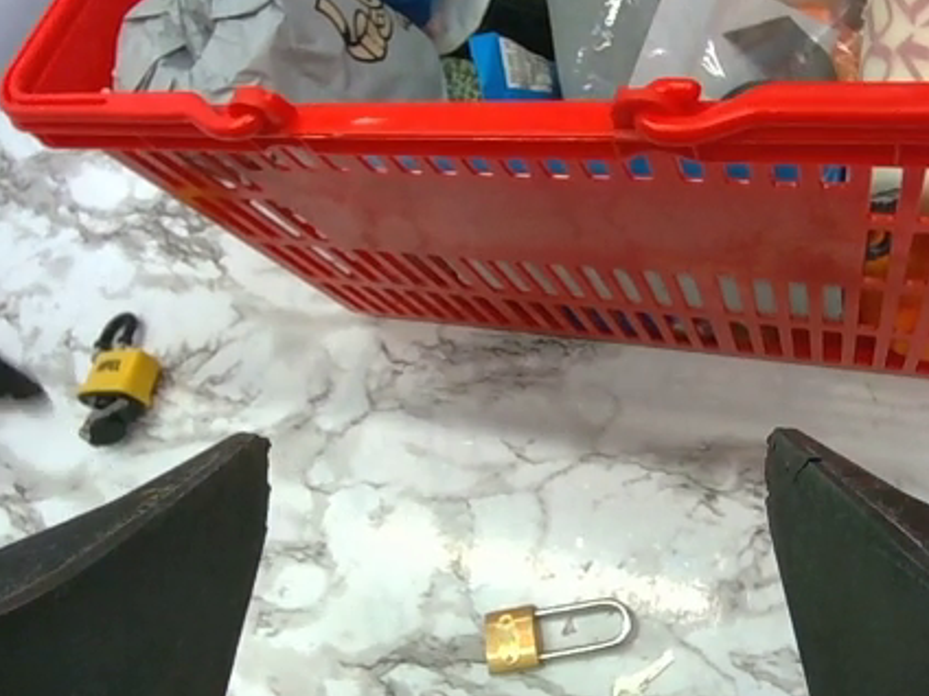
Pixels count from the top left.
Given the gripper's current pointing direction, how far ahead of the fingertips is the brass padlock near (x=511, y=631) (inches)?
3 inches

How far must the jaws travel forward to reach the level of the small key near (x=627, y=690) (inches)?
2 inches

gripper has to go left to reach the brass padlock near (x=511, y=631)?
yes

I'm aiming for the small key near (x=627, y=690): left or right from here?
right

